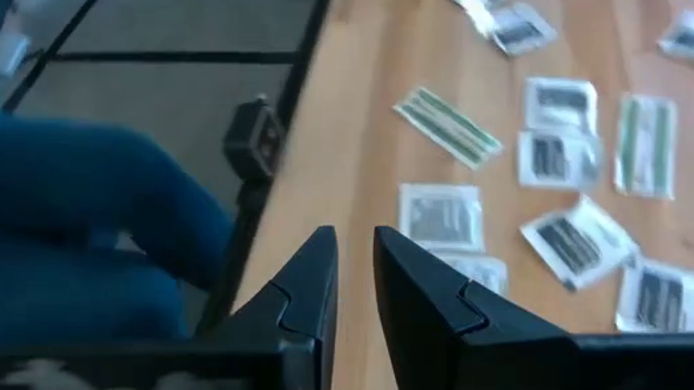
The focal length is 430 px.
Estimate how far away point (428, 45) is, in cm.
41.1
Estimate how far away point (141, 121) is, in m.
1.626
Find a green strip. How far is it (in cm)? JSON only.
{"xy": [426, 123], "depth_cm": 35.9}
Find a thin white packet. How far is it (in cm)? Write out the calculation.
Position in the image: (440, 212)
Endpoints: (399, 218), (481, 218)
Span in the image = 481 − 399 = 82 px
Physical span ≈ 5.7 cm
Distance from the camera = focal length × physical span / span in the image = 430 × 5.7 / 82 = 29.9 cm
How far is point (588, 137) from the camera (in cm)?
32.3
